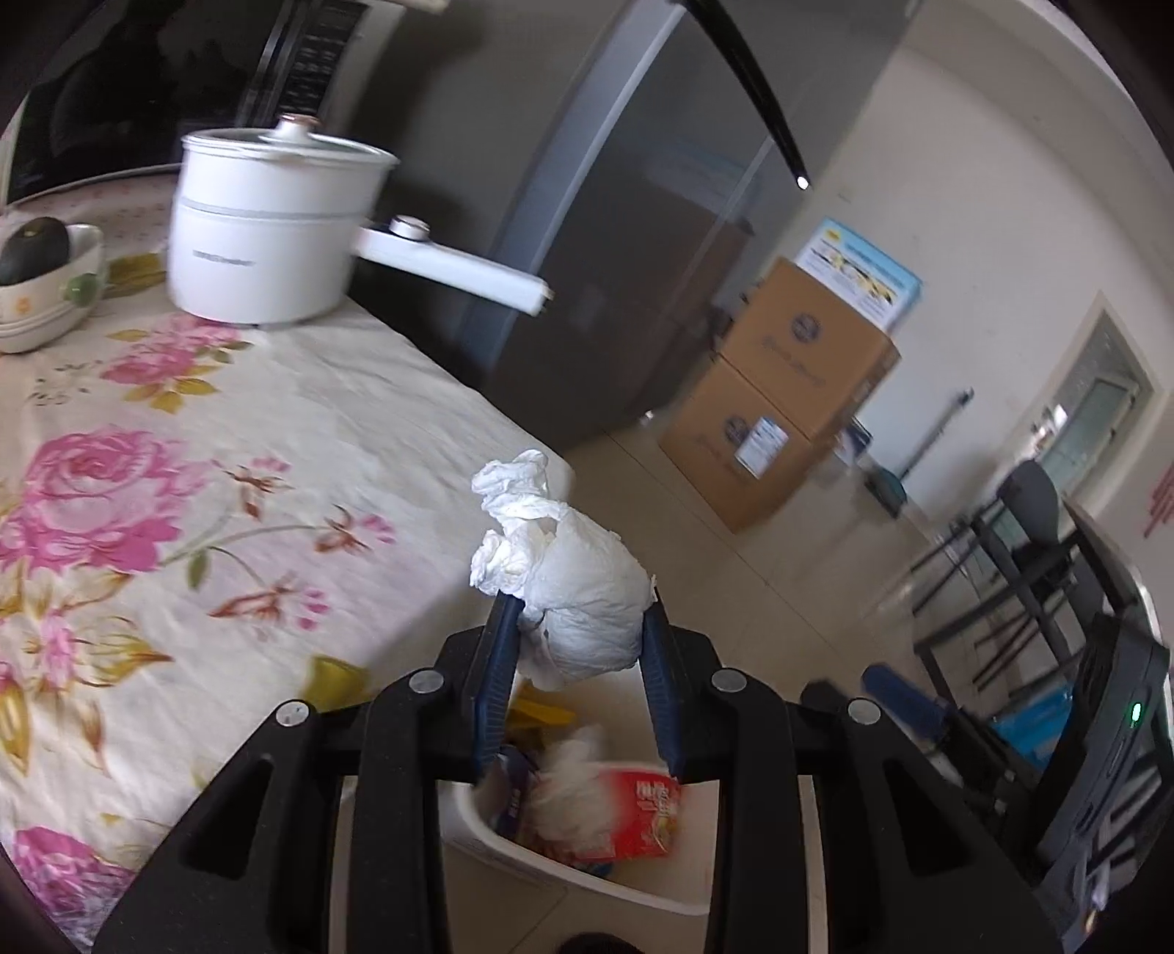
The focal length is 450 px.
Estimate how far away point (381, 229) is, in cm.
36.5
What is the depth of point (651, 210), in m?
0.531
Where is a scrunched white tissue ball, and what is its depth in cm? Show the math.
Location: (579, 588)
Edge pixels: (495, 462), (612, 671)
Size in the image = √((612 - 495)² + (671 - 462)²) = 240 px
True size ≈ 6.4 cm
Distance = focal length × true size / size in the image = 450 × 6.4 / 240 = 12.0 cm
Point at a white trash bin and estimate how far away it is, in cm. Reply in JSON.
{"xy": [511, 851], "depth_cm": 19.3}
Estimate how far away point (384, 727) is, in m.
0.062
